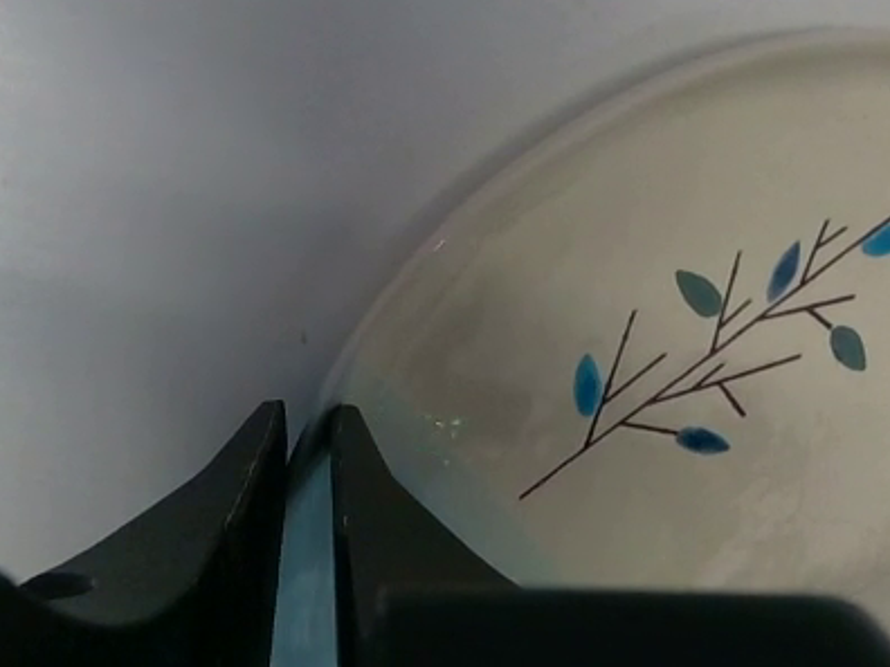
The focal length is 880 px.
Input: From the camera's view, is the plate at (729, 342) positioned to the right of the gripper? True or false?
Output: true
Input: Judging by the photo, are the gripper fingertips left of the sprig drawing at (798, 268) or right of it?
Output: left
